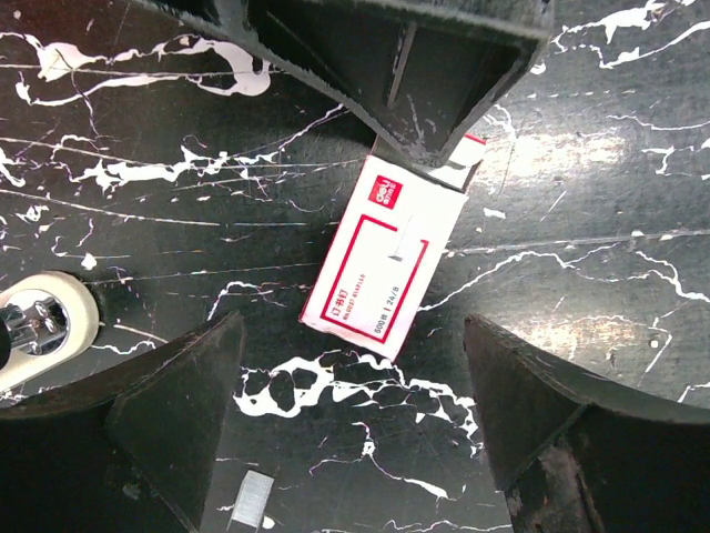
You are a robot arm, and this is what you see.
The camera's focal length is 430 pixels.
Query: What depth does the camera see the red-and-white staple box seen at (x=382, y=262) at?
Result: 0.160 meters.
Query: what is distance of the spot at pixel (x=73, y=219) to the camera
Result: 0.177 meters.
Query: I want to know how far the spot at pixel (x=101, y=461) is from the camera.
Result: 0.069 meters.
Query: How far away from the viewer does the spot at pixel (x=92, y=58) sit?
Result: 0.168 meters.
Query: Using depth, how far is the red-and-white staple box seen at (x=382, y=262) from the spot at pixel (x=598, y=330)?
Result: 0.091 meters.
